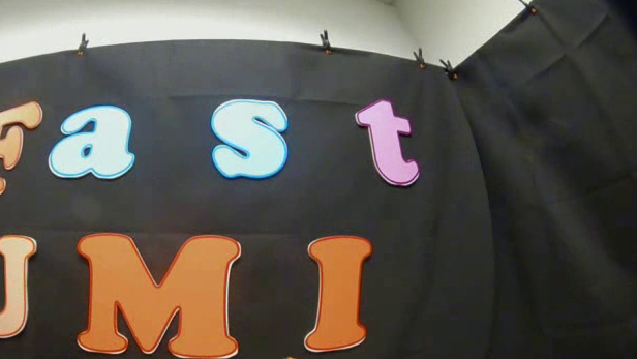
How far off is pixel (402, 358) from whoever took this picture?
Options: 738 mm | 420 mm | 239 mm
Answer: 738 mm
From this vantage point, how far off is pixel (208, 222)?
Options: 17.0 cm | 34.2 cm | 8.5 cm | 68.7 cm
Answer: 68.7 cm
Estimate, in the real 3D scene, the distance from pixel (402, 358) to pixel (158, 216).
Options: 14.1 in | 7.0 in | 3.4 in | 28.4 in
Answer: 28.4 in
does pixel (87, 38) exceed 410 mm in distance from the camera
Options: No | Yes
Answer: Yes
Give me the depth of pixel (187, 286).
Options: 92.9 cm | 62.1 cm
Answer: 62.1 cm
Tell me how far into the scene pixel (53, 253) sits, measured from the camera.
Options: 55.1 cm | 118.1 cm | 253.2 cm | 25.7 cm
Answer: 55.1 cm
